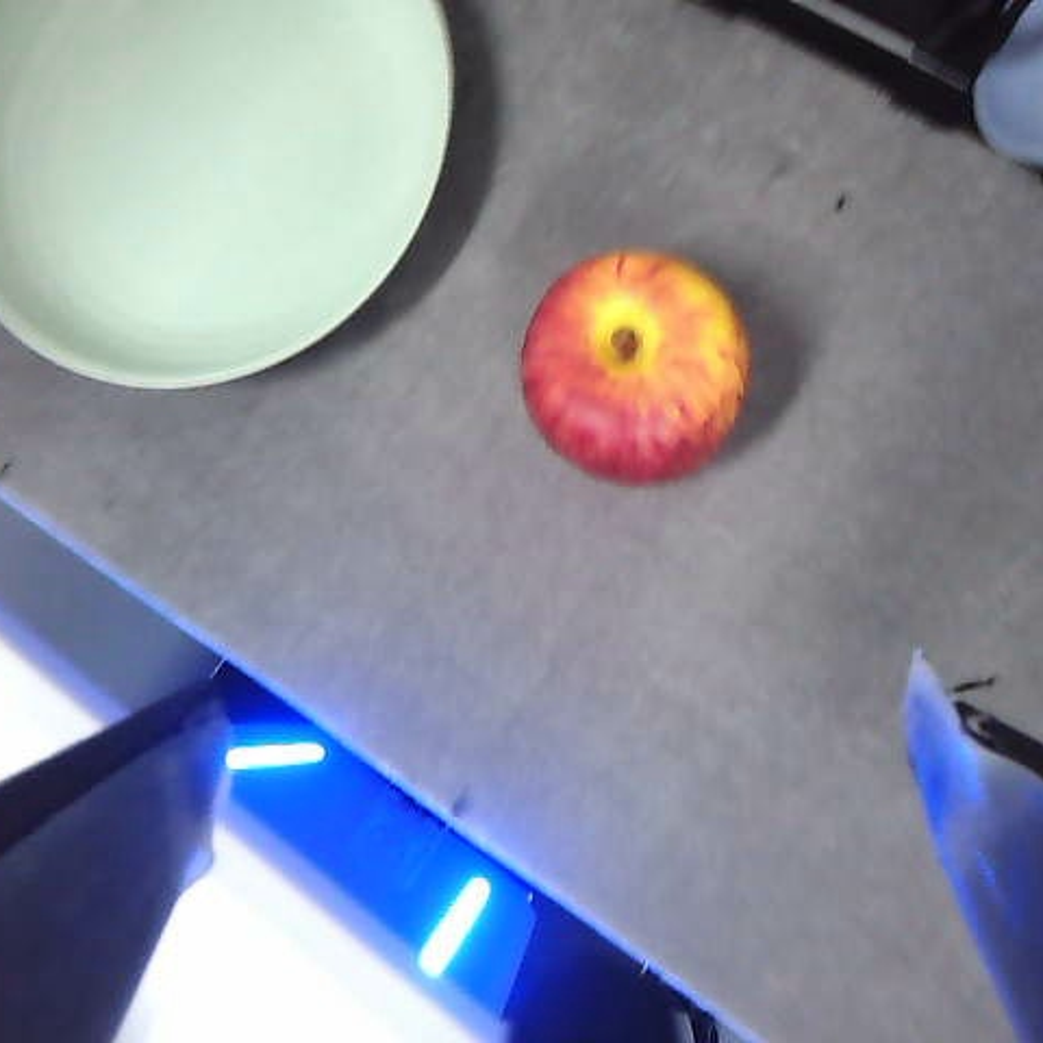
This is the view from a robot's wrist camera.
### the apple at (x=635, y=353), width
Approximately 6.8 centimeters

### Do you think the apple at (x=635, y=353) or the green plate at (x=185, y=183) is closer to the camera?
The apple

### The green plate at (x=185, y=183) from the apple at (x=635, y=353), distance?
Approximately 20.7 centimeters

